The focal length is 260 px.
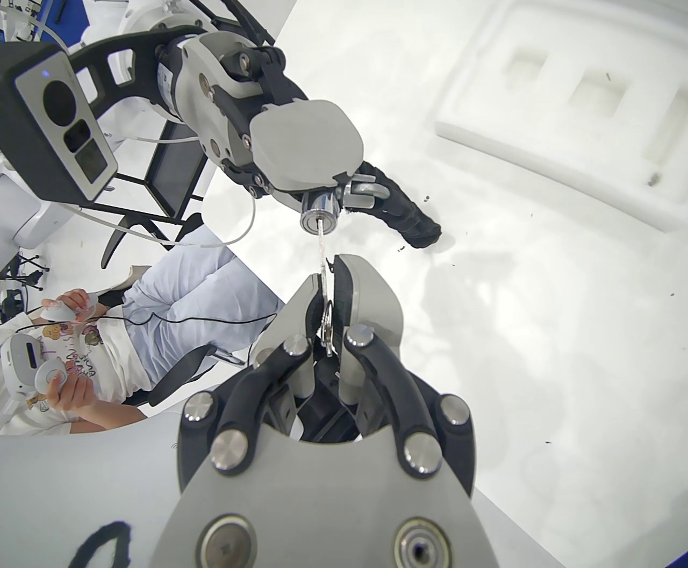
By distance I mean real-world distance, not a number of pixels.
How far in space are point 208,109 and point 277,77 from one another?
54mm

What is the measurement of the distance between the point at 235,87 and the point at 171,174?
1146mm

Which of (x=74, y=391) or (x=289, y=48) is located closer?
(x=289, y=48)

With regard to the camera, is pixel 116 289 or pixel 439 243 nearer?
pixel 439 243

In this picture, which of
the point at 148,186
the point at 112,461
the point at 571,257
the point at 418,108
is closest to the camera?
the point at 112,461

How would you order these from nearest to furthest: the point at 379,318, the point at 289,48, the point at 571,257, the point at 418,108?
the point at 379,318
the point at 571,257
the point at 418,108
the point at 289,48

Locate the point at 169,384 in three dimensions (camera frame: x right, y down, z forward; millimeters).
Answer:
(-433, 289, 646)

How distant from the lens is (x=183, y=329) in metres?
0.681

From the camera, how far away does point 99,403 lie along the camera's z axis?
0.600 metres

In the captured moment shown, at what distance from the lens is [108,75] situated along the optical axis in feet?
0.470

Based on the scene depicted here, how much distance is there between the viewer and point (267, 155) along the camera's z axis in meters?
0.117

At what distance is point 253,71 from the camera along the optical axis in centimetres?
12.3

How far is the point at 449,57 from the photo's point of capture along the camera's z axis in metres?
0.362

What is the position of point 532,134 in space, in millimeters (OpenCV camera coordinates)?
(238, -169, 293)

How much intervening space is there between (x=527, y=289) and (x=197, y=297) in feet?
2.401

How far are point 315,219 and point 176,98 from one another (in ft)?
0.434

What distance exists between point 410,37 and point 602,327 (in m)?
0.499

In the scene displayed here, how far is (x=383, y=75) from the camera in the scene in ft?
1.351

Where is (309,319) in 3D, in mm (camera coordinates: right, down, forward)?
(-11, 18, 101)

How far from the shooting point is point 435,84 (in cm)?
37.4

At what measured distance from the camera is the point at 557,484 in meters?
0.295

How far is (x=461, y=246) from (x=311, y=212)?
304mm

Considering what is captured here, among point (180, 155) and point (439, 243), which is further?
point (180, 155)
